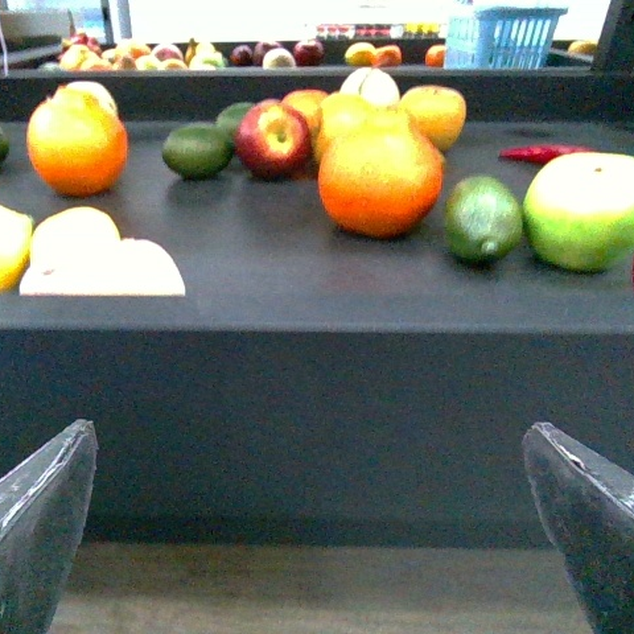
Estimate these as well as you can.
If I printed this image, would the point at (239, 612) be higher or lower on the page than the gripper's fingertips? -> The point at (239, 612) is lower in the image.
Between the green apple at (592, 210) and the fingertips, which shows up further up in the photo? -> The green apple at (592, 210) is further up in the photo.
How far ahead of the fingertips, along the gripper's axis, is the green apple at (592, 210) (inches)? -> 9.8 in forward.
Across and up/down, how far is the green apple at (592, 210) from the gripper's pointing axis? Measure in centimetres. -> Aligning the claw with the green apple at (592, 210) in the gripper's own frame takes 20.0 cm to the right and 3.4 cm down.
